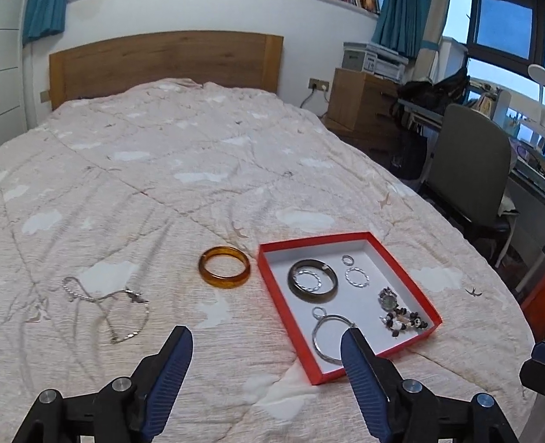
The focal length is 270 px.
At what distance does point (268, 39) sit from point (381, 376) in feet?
6.364

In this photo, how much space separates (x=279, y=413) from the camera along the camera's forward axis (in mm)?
217

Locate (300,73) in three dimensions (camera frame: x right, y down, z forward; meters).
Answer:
(0.207, -1.100, 1.781)

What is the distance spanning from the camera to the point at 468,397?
0.758ft

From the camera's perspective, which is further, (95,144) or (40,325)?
(95,144)

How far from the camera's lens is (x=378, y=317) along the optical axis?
0.345 m

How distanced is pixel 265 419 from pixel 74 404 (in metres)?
0.216

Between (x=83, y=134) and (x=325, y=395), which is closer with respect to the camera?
(x=325, y=395)

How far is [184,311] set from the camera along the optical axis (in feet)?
1.003

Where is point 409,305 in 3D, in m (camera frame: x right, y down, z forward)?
(0.211, 0.121, 0.363)

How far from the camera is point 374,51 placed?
1513 mm

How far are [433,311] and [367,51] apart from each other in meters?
1.808

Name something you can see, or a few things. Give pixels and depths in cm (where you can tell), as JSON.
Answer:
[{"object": "chair", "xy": [470, 173], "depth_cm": 92.2}, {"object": "bed", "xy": [155, 189], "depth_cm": 54.2}, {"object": "desk", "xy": [542, 181]}, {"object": "wooden headboard", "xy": [166, 64], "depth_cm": 142.5}]

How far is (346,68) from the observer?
173.6cm

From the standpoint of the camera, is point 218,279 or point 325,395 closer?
point 325,395

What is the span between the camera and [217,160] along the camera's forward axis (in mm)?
712

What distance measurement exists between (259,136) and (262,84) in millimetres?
988

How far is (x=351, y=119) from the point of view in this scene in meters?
1.726
